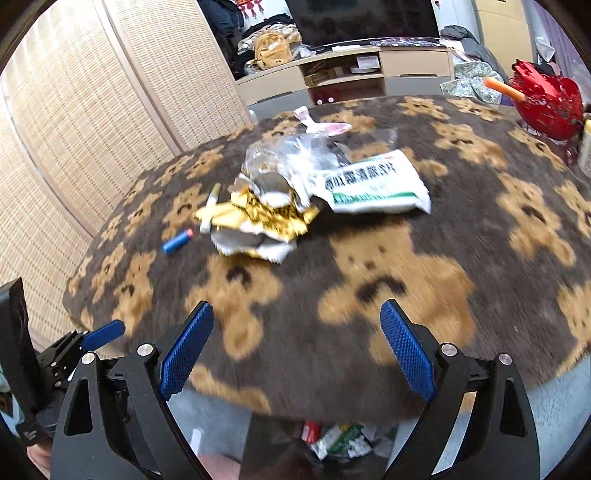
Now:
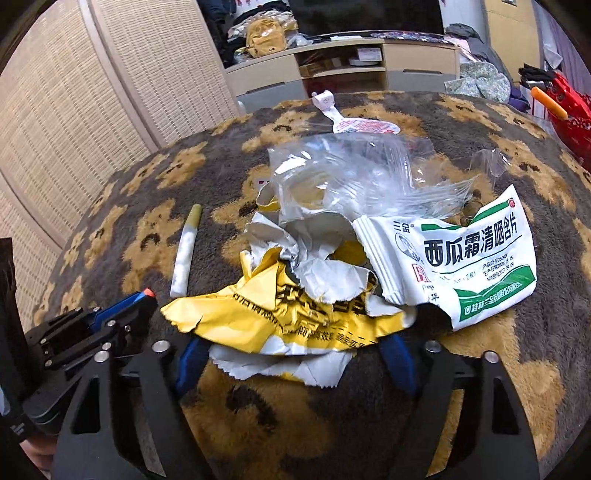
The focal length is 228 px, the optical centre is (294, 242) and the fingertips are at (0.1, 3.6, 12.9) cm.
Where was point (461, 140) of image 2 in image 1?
[401, 130]
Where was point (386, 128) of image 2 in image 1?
[342, 128]
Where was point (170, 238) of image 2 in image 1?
[199, 204]
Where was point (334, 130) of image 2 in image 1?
[307, 132]
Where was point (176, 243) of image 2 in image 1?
[203, 207]
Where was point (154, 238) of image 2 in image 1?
[188, 206]
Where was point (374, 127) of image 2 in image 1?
[335, 128]
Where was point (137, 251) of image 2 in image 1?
[174, 216]
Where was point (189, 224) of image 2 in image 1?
[212, 194]
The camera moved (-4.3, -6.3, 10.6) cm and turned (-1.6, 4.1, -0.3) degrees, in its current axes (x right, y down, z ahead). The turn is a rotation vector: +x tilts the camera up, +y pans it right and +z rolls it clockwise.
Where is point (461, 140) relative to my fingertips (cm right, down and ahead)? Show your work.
In image 1: (401, 130)
Lens distortion: too large to triangulate
Estimated depth: about 18.5 cm
Right of the camera: about 18.6 cm
Down from the camera: about -11.4 cm
From the fingertips = (right, down, depth) - fingertips = (18.6, -11.4, 18.5) - (0.1, 3.6, 12.9) = (18.5, -15.0, 5.6) cm
Between the fingers? no
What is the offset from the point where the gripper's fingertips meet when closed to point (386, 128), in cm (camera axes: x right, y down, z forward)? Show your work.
In image 1: (342, 128)
Lens distortion: too large to triangulate
Estimated depth: about 19.4 cm
Right of the camera: about 9.2 cm
Down from the camera: about -11.5 cm
From the fingertips = (right, down, depth) - fingertips = (9.2, -11.5, 19.4) - (0.1, 3.6, 12.9) = (9.1, -15.1, 6.5) cm
Between the fingers? no
